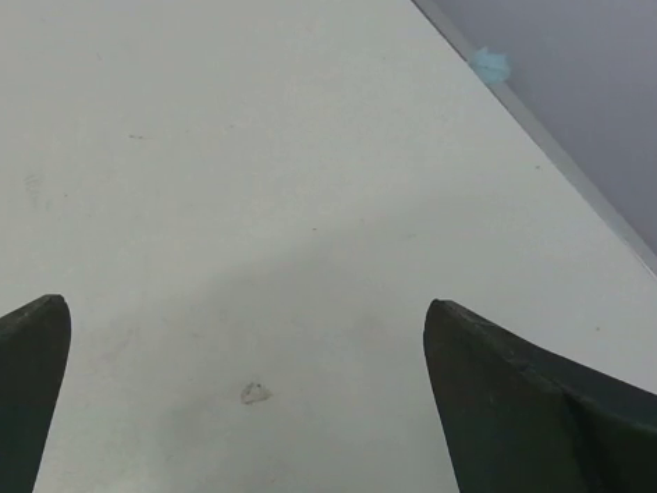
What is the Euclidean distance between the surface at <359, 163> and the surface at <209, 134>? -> 7.7 cm
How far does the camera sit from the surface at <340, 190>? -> 29.2 cm
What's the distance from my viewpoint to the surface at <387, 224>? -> 28.5 cm
